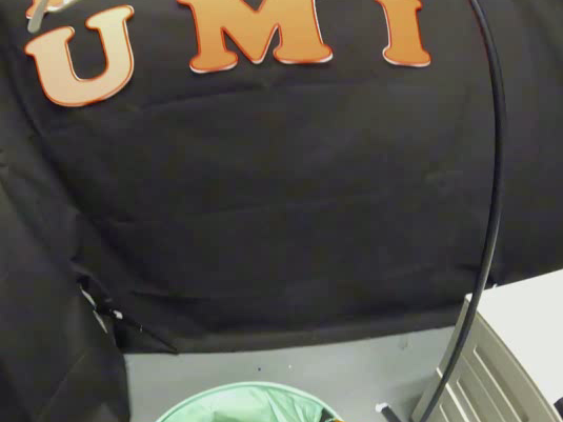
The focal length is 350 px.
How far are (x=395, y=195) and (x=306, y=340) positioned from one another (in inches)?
26.04

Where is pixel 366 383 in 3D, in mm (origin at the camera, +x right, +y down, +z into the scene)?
(324, 666, 1015)

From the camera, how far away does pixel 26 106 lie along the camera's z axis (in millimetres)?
769

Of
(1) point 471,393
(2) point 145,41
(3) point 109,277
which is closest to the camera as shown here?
(1) point 471,393

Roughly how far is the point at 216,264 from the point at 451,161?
0.822 meters

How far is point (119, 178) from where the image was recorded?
89.7 cm

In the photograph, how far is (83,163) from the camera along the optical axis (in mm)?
867

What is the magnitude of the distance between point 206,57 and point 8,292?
35.96 inches

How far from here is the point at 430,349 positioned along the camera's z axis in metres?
1.106

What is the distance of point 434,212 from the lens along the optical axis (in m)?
0.992

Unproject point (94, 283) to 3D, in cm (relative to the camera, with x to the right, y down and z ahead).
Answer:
(-63.4, 25.8, 98.9)

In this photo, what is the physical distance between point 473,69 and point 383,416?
4.319 ft

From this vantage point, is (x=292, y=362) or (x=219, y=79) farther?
(x=292, y=362)

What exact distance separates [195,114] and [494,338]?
3.002 ft

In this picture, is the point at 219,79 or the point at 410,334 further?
the point at 410,334

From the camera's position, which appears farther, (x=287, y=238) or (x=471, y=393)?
(x=287, y=238)

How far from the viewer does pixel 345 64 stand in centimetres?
83.3

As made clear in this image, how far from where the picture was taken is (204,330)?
111.6 cm

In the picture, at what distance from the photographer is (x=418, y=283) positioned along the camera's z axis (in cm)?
108.8

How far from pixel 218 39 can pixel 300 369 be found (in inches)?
48.13

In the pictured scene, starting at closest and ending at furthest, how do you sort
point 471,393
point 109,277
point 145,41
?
point 471,393 < point 145,41 < point 109,277

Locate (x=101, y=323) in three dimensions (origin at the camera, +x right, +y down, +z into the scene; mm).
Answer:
(-648, 439, 1021)

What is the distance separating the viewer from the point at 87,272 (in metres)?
0.980
